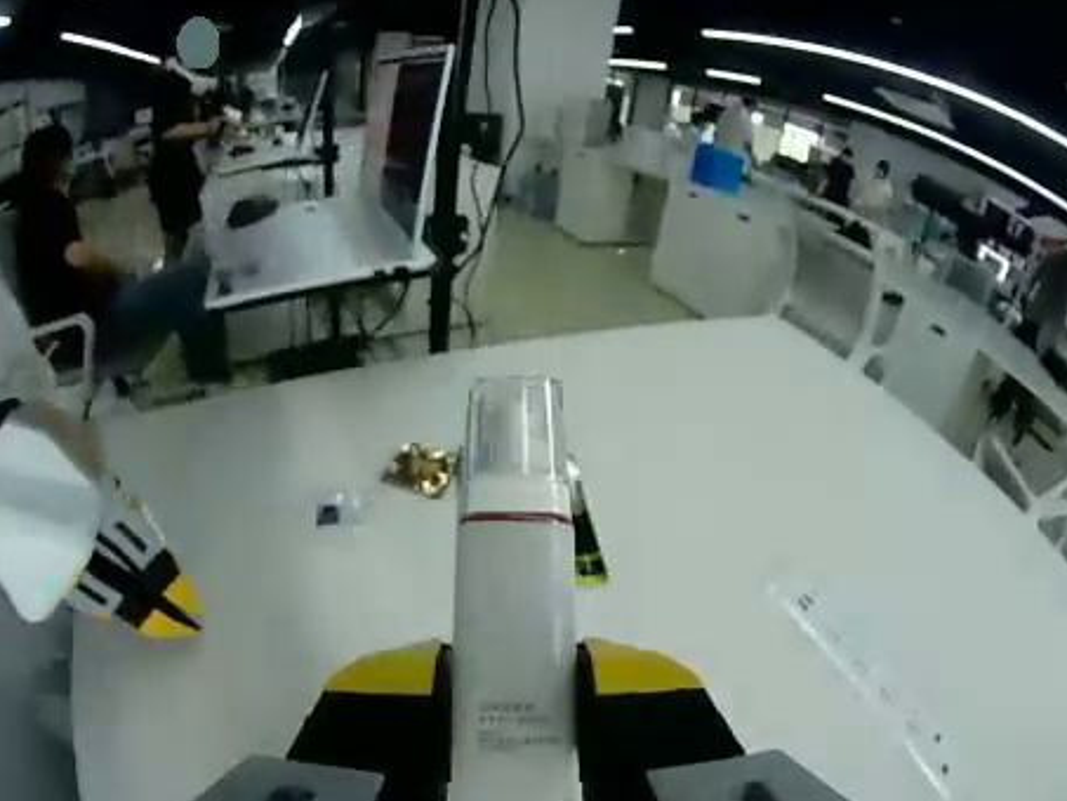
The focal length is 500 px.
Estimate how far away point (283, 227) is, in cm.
62.4
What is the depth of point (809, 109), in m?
3.64
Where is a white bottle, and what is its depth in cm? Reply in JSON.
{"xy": [512, 799], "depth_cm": 8.5}
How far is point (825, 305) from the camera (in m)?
1.59
